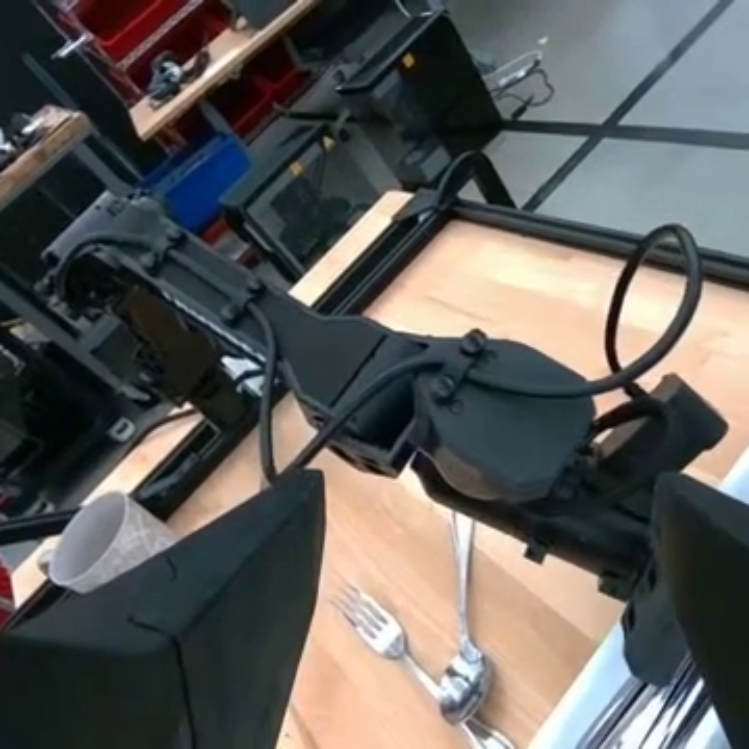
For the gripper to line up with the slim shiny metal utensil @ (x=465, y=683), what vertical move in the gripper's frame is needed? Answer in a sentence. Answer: The TCP, moving up or down in the tool frame to center on the slim shiny metal utensil @ (x=465, y=683), needs to go 29.6 centimetres down.
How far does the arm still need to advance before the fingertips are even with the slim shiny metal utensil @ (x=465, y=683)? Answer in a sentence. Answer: Looking down the gripper's axis, the fingertips are behind the slim shiny metal utensil @ (x=465, y=683) by 25.4 centimetres.
